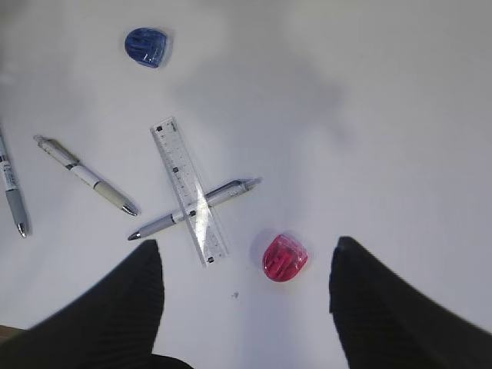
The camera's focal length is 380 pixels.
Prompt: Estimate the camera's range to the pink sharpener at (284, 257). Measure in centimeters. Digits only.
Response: 36.4

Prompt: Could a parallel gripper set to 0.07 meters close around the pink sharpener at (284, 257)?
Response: Yes

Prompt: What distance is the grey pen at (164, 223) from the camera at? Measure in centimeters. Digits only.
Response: 39.1

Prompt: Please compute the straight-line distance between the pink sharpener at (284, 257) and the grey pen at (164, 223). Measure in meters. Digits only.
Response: 0.129

